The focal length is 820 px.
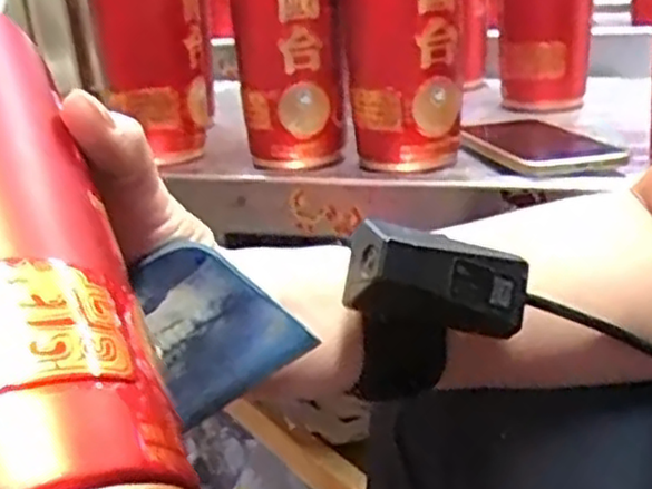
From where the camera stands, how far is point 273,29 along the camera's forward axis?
0.645m

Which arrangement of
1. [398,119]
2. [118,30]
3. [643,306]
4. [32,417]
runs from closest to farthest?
[32,417]
[643,306]
[398,119]
[118,30]

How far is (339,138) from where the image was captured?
2.069ft

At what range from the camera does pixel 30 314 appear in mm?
172

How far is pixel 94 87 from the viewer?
0.957 m

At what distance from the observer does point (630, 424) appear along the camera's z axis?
36.0cm

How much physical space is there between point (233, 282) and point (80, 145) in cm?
7.3

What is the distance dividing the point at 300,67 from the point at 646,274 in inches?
12.79

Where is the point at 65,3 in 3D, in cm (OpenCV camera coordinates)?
(-30.0, -27.7, 94.4)

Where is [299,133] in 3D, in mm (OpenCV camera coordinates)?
(-20, -82, 606)

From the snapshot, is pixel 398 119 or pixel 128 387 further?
pixel 398 119

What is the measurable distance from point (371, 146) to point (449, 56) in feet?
0.308

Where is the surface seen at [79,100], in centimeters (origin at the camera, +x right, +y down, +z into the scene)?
(-6.9, -4.1, 23.1)

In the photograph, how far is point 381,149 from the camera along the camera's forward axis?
621mm

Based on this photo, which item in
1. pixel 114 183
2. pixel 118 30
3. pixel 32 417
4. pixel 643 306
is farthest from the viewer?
pixel 118 30

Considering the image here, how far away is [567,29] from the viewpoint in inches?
28.72

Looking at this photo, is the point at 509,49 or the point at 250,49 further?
the point at 509,49

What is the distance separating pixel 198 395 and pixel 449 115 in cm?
35.6

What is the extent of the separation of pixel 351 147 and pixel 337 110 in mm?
37

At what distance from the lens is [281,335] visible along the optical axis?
28.8cm

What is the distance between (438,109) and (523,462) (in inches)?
11.18

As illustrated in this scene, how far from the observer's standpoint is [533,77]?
2.455 ft

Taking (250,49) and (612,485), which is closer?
(612,485)
